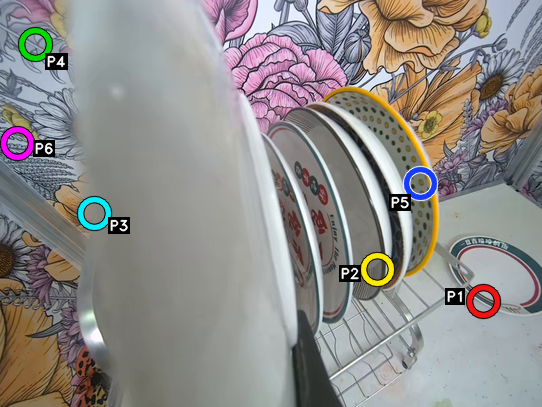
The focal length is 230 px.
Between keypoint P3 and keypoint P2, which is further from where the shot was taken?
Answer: keypoint P2
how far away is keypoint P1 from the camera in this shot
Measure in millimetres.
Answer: 457 mm
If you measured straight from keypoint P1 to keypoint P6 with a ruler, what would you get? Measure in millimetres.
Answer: 924 mm
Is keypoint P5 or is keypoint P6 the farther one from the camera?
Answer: keypoint P6
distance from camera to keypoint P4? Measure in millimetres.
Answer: 338 mm
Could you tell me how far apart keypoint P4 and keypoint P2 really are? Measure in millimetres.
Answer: 516 mm
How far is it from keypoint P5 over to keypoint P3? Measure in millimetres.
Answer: 206 mm
